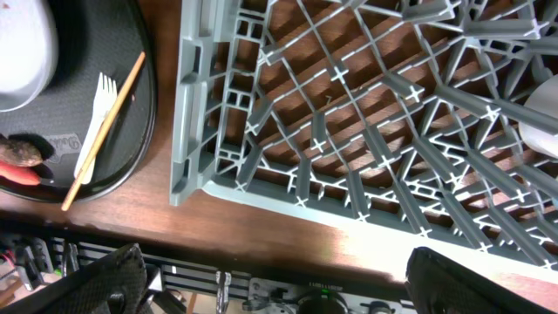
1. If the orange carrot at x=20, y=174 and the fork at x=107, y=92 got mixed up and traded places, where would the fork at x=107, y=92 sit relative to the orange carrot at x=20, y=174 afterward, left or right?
Left.
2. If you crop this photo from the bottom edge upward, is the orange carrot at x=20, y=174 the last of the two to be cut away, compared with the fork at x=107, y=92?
No.
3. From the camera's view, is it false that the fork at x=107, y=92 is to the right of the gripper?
Yes.
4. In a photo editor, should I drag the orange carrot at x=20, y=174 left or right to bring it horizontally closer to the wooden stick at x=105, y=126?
Right.
